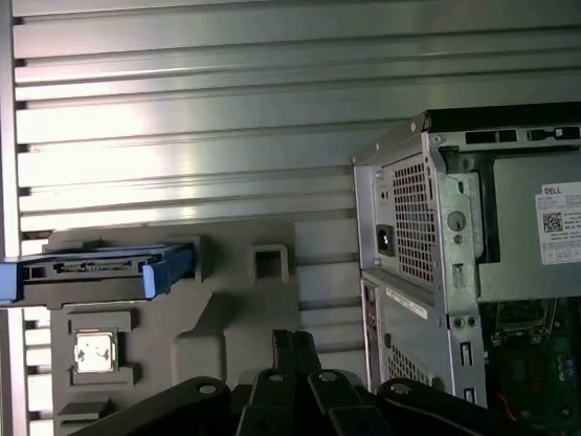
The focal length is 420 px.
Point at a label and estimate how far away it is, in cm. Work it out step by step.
Position in the image: (570, 222)
Edges: (567, 182), (573, 263)
Size in the image = sqrt((573 - 567)^2 + (263 - 182)^2) = 81 px
Physical size ≈ 4.3 cm
Depth = focal length * physical size / size in the image = 420 * 4.3 / 81 = 22.3 cm
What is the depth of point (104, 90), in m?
0.377
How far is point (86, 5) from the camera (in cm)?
38.1
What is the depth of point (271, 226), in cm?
37.0
